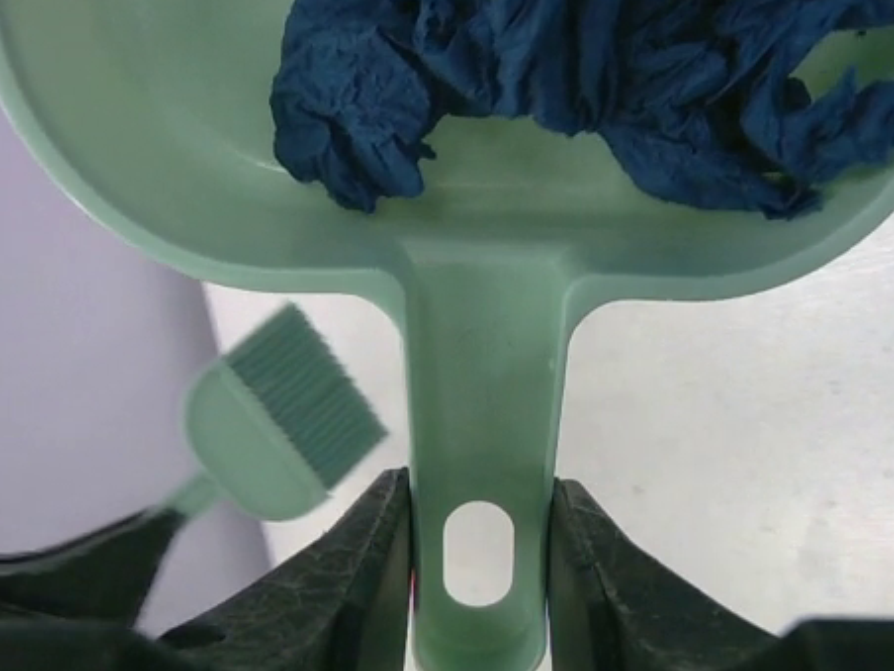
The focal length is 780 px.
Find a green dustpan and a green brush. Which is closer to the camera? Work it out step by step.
Green dustpan: at (127, 32), depth: about 12.4 cm
Green brush: at (279, 424), depth: about 50.6 cm
Comparison: 12.4 < 50.6
Closer to the camera: green dustpan
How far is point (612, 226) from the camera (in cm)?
13.3
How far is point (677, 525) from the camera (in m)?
0.519
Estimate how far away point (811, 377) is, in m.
0.439
